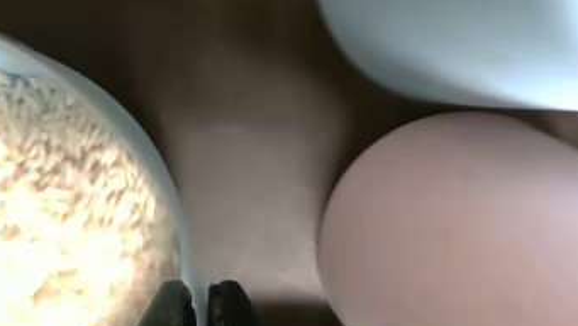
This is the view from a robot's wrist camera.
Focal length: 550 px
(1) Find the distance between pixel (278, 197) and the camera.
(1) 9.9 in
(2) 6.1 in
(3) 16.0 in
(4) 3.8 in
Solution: (2) 6.1 in
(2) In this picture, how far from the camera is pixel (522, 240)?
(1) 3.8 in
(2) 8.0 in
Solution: (1) 3.8 in
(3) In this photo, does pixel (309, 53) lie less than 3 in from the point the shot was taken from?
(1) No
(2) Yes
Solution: (1) No
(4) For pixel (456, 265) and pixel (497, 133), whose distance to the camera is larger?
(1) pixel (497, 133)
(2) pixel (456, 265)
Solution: (1) pixel (497, 133)
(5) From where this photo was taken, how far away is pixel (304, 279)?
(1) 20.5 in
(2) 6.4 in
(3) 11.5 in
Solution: (2) 6.4 in
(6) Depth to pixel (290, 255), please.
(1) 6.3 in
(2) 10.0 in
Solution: (1) 6.3 in
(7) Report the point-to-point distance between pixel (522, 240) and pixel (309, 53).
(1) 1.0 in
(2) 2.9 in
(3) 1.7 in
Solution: (2) 2.9 in
